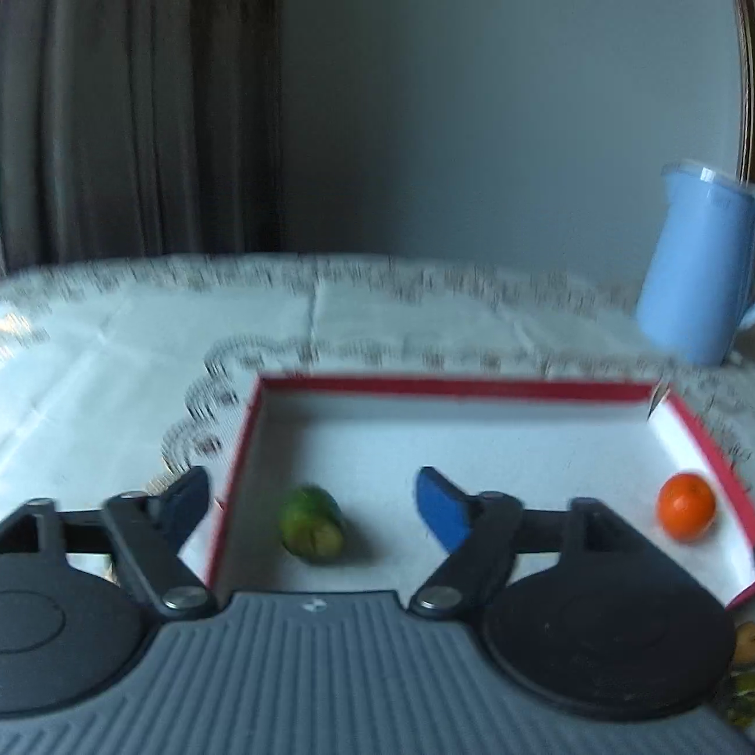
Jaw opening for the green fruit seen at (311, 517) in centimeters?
2.8 cm
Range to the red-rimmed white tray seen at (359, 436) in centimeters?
26.6 cm
